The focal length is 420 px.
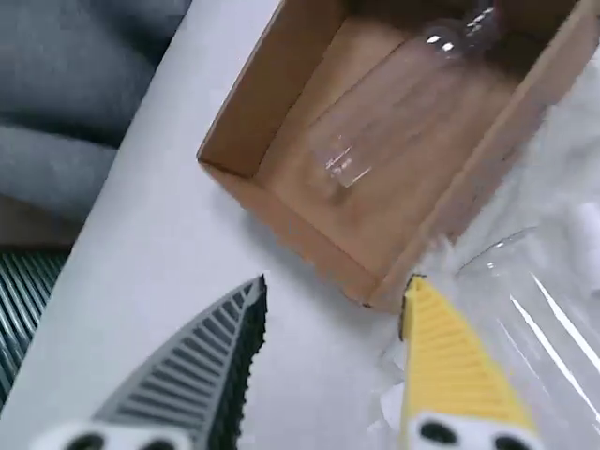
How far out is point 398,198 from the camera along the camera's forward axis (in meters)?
0.262

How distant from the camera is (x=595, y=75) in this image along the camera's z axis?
0.206 meters

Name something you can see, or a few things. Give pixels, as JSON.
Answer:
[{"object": "clear bottle", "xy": [394, 103]}]

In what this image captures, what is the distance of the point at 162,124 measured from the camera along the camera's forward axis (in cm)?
41.6

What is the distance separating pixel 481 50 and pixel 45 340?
0.502 m

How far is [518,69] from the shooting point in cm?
23.7

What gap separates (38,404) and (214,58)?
0.407 m

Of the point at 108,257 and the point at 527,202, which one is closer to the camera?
the point at 527,202

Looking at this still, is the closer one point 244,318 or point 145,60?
point 244,318

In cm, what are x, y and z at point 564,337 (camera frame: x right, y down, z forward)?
(12.2, 5.1, 19.6)

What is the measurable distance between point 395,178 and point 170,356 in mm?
201

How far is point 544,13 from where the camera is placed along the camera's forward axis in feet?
0.694

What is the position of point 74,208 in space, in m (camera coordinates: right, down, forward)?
(-0.250, -0.021, 0.467)

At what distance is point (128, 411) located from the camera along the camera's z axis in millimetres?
81

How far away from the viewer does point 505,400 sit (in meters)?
0.083

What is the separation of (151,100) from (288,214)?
236mm

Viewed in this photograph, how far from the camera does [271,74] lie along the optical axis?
0.955ft

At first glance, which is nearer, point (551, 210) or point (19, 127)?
point (551, 210)
